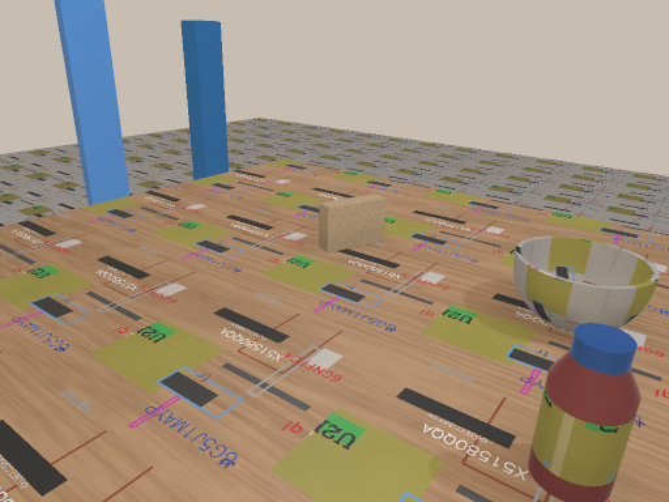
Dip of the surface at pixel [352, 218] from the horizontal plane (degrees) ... 90
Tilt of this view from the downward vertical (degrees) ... 67
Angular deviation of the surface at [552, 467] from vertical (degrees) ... 1
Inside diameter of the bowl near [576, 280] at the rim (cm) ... 11.0
